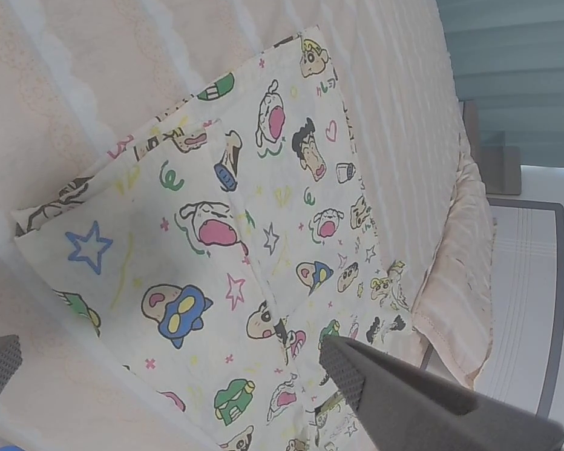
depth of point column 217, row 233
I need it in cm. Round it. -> 22 cm
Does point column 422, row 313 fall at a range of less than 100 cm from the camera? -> yep
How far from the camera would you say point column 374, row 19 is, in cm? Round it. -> 44 cm
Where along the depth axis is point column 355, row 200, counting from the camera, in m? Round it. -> 0.40 m
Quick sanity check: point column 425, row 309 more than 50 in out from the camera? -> nope
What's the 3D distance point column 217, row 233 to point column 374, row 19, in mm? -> 435 mm
